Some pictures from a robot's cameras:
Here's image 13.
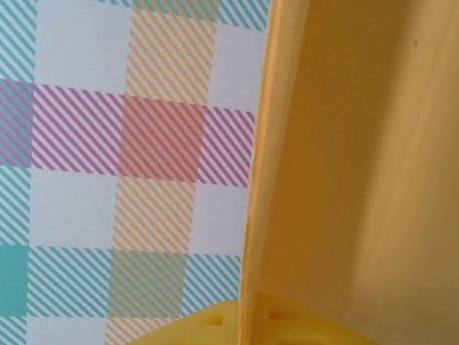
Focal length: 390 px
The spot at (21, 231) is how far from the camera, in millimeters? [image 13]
427 mm

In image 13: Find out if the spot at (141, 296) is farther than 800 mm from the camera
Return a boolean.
false

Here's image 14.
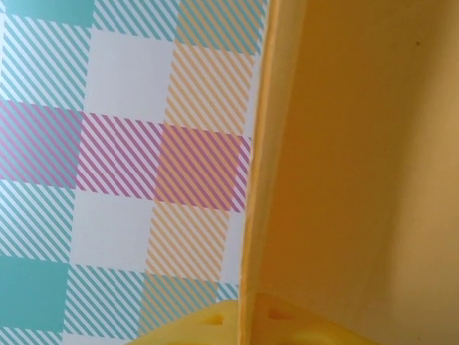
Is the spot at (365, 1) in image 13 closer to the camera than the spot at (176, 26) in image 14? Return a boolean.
true

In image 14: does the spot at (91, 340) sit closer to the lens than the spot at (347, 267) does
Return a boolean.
false

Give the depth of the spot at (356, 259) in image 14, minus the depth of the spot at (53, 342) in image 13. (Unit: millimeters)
-346 mm

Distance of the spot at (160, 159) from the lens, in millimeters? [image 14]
438 mm

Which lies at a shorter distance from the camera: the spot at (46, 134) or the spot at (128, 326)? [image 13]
the spot at (46, 134)

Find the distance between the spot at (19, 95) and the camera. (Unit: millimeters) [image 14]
422 mm

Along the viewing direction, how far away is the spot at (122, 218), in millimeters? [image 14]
447 mm

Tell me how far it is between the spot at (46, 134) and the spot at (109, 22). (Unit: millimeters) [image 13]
132 mm

